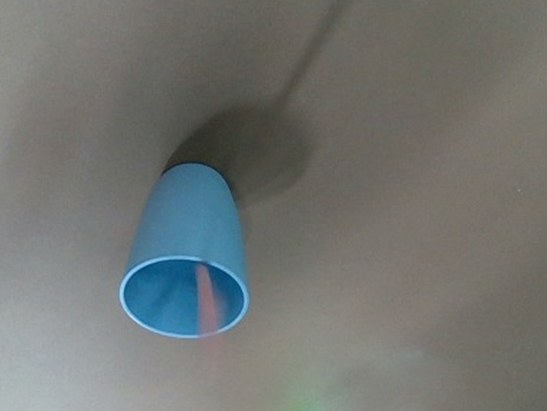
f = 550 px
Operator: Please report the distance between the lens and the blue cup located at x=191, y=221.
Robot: 32.1 cm.
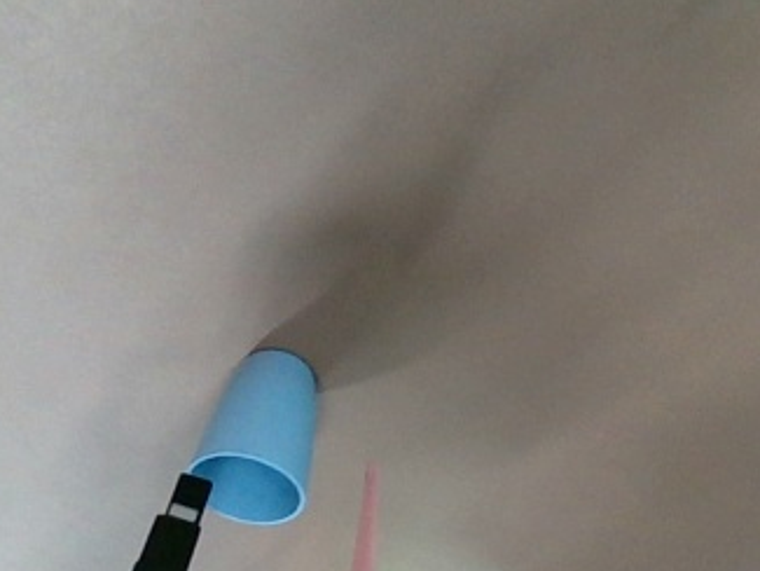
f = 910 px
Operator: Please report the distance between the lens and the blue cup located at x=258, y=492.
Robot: 61.2 cm.
